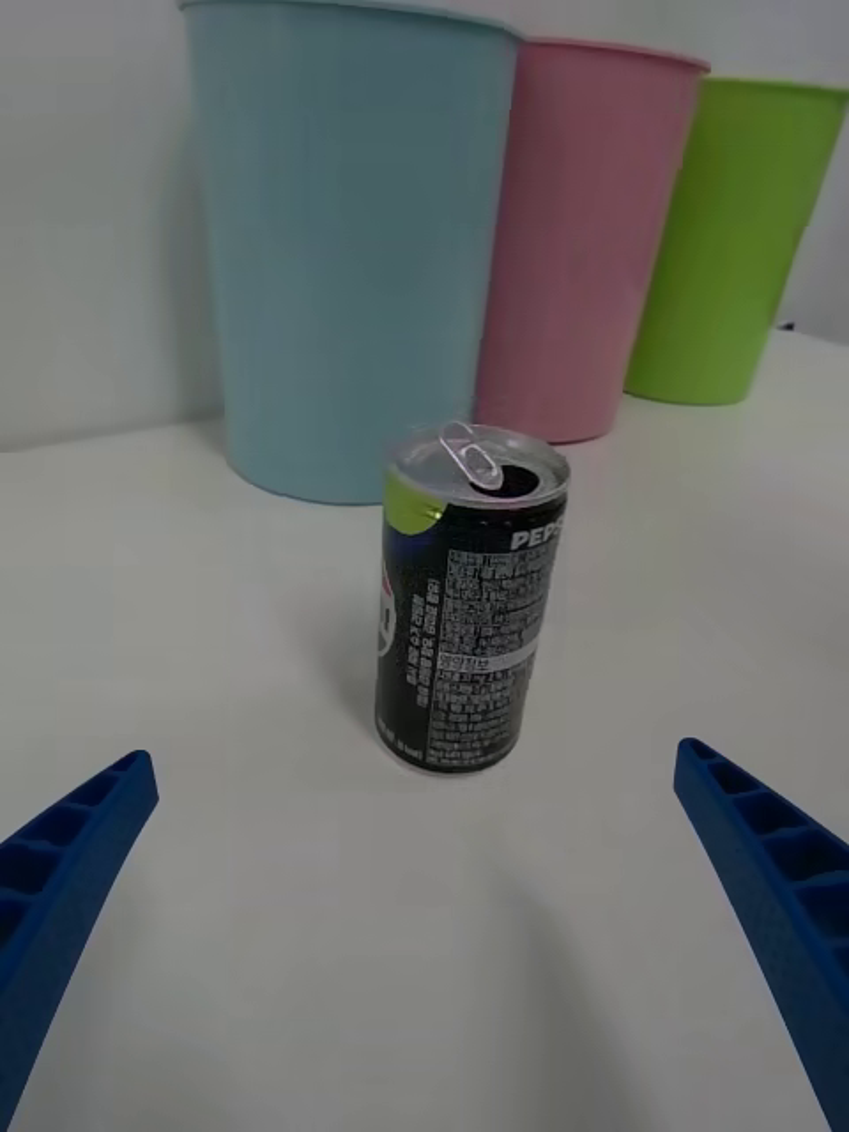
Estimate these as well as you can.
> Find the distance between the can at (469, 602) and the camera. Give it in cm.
19.2 centimetres
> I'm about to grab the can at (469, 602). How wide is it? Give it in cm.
4.9 centimetres
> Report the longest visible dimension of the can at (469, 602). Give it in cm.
11.2 centimetres
